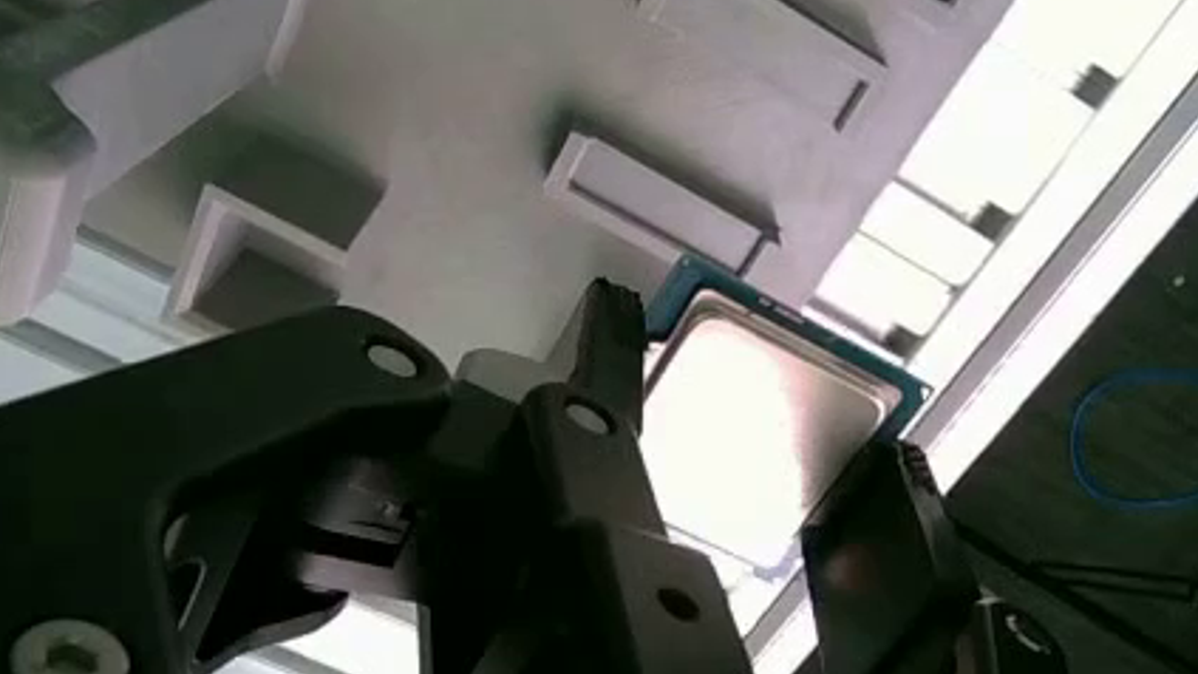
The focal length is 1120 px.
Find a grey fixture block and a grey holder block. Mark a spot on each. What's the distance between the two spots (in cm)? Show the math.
Grey fixture block: at (700, 1), depth: about 24.7 cm
Grey holder block: at (278, 227), depth: about 24.8 cm
Offset in the image plane: about 10.6 cm
Depth offset = 24.8 - 24.7 = 0.1 cm
Distance = sqrt(offset in the image plane^2 + depth offset^2) = sqrt(10.6^2 + 0.1^2) = 10.6 cm
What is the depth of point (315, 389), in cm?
10.1
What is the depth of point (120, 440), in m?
0.085
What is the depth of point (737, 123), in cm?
27.0
